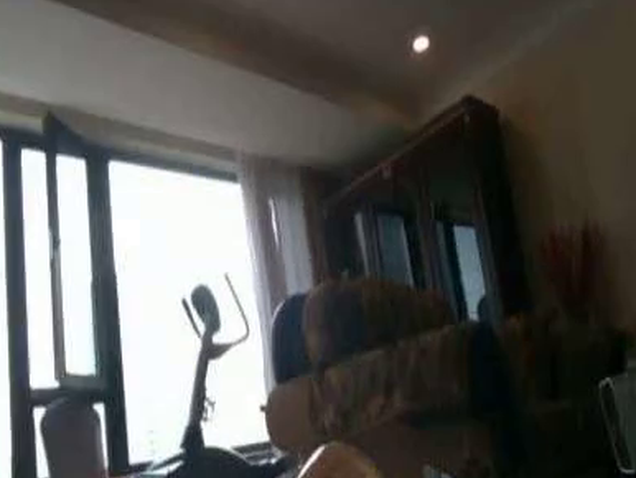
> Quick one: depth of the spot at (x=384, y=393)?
Around 1659 millimetres.
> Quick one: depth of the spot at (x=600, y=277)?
Around 3357 millimetres.
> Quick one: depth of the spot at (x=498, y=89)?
Around 3998 millimetres.
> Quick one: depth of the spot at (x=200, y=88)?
Around 3458 millimetres.
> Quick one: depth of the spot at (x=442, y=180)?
Around 3935 millimetres.
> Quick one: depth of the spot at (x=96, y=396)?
Around 3403 millimetres.
